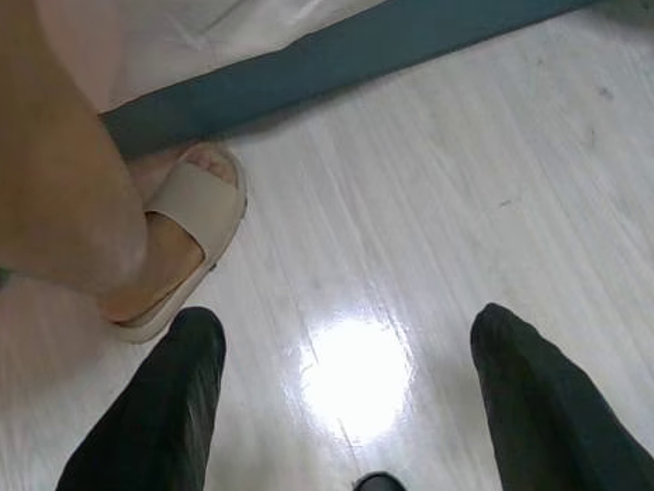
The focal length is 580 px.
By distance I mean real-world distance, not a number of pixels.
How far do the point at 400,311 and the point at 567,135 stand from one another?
0.311 meters

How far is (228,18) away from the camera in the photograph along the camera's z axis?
1.605ft

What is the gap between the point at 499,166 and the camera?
694 millimetres

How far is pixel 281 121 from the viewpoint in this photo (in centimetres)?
71.3

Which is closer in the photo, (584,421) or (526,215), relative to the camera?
(584,421)

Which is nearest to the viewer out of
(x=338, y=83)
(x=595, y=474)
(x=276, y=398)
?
(x=595, y=474)

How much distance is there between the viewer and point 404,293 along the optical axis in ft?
2.124

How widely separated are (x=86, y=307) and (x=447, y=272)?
41.3 centimetres

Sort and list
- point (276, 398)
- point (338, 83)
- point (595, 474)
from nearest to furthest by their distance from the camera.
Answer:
point (595, 474), point (276, 398), point (338, 83)

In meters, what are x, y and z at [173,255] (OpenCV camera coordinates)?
(-0.163, 0.011, 0.606)

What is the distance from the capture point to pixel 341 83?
0.719m

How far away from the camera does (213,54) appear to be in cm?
51.9

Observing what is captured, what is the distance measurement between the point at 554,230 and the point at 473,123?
16.3 centimetres

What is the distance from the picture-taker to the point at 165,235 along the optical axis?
1.985ft

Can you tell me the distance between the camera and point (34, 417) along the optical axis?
60.9 cm

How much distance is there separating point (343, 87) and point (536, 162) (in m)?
0.253

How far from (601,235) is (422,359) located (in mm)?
253

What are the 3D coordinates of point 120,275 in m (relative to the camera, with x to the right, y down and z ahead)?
(-0.163, 0.023, 0.447)

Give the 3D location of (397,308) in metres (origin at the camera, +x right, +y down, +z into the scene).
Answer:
(0.077, 0.071, 0.643)

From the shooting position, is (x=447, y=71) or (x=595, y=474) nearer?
(x=595, y=474)

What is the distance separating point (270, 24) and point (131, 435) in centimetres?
49.3

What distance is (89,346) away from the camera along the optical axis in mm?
630

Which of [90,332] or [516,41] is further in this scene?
[516,41]
